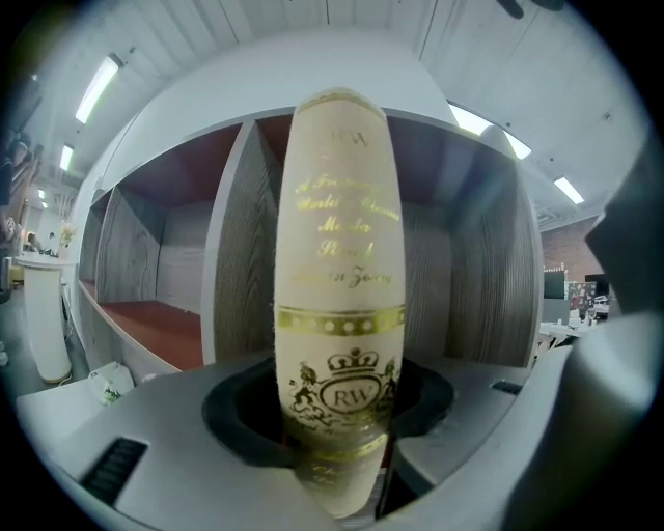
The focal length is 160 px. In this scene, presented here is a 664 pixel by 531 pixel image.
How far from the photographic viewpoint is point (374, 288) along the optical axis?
0.05 metres

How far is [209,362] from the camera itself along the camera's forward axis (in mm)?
76

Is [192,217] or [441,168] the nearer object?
[441,168]

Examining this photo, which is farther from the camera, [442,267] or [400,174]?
[442,267]

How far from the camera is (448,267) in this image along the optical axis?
0.21m

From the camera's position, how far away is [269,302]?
0.17 meters

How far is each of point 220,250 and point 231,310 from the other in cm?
4.4

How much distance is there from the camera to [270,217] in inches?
6.17

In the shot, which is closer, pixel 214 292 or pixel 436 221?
pixel 214 292

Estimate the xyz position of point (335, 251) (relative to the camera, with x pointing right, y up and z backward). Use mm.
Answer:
(1, 4, -46)

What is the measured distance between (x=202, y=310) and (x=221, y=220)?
0.06 meters

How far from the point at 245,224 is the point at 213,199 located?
0.20 m

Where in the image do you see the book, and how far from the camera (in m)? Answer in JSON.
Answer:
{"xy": [336, 312], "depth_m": 0.045}

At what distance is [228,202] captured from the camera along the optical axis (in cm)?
9.0

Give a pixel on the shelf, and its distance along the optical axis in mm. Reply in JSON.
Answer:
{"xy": [244, 258], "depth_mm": 114}

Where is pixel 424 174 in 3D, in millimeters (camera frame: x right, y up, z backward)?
(103, 102, -149)

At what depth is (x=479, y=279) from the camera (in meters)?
0.15

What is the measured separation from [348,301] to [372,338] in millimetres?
15

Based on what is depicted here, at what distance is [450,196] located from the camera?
176 millimetres
